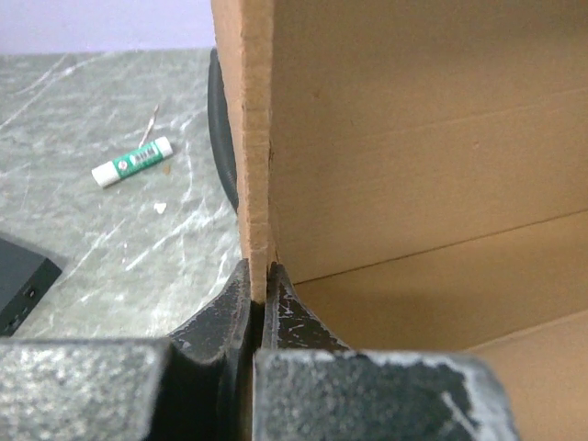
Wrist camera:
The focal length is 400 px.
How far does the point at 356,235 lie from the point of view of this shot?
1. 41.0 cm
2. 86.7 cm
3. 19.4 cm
3
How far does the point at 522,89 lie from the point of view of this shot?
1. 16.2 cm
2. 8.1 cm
1
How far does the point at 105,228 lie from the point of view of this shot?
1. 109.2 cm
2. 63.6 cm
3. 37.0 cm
3
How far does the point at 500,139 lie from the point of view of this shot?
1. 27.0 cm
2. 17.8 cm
2
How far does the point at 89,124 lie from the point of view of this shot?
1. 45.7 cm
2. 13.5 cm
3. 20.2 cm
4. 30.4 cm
1
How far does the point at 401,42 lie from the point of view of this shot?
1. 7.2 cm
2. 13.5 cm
2
